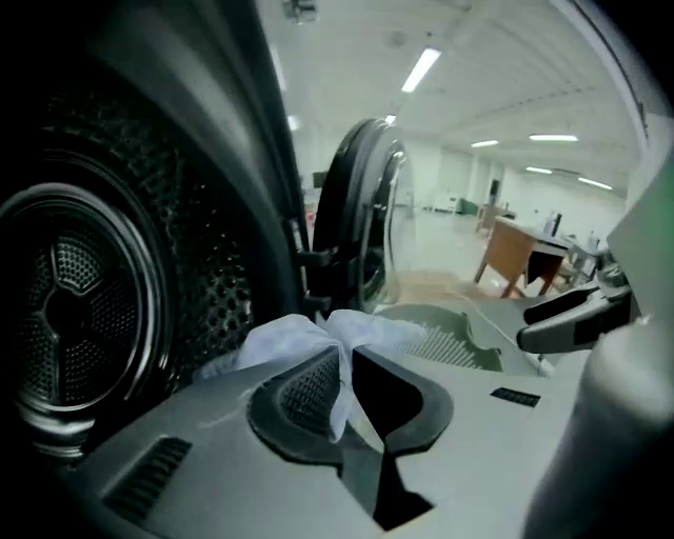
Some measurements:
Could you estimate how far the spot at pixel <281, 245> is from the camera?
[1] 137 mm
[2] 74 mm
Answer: [1] 137 mm
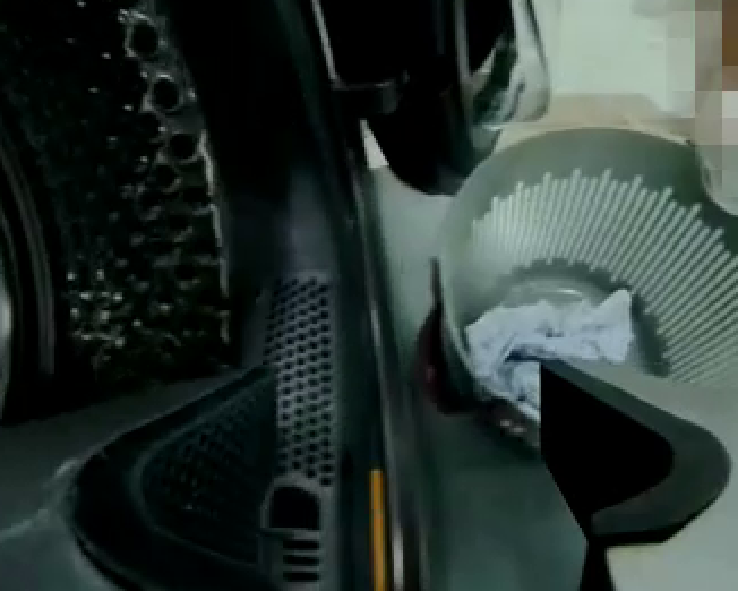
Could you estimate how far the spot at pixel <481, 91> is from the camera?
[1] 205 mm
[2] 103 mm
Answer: [1] 205 mm
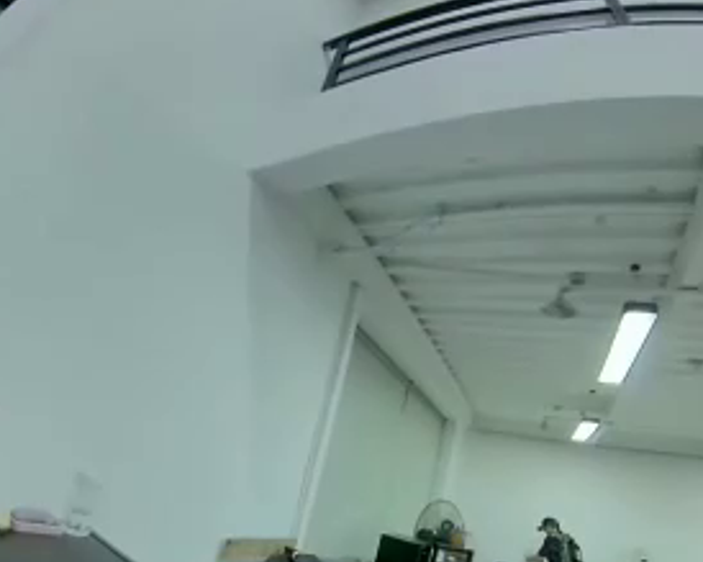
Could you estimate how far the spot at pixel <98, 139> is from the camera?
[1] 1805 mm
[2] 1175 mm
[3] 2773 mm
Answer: [2] 1175 mm
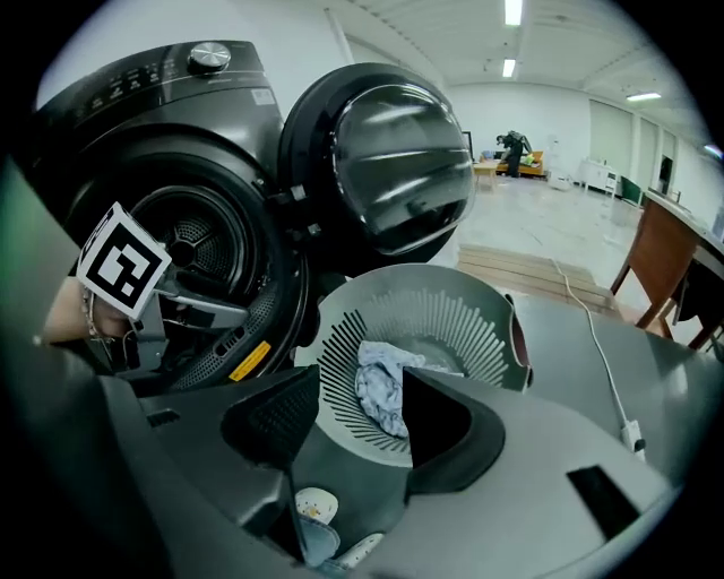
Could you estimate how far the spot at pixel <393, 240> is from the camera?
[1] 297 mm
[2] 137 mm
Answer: [1] 297 mm
